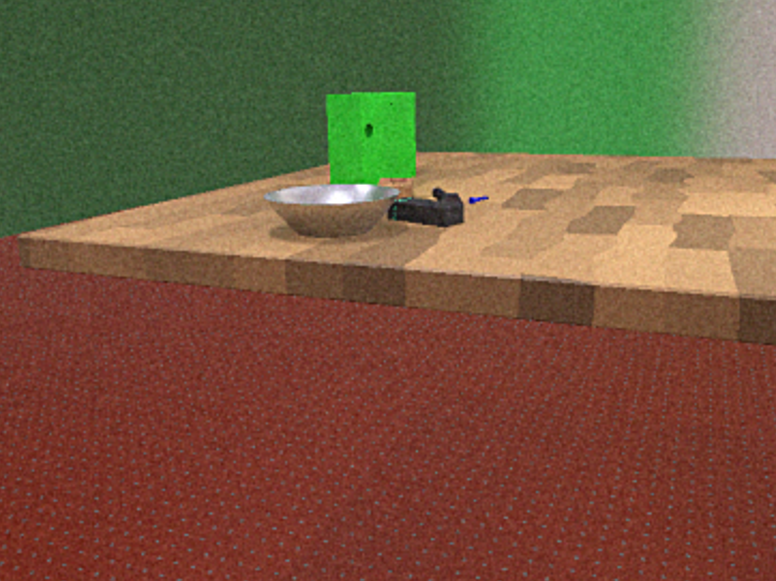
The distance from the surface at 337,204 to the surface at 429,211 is 10.0 cm.
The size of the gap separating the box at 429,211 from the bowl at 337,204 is 1.3 cm.
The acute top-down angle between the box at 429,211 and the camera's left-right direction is 44°.
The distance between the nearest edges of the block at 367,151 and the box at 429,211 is 18.9 cm.
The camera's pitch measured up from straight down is 74°.
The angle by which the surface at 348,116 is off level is 90°.
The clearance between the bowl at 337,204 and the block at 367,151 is 19.1 cm.
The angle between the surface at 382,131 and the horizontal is 90°.
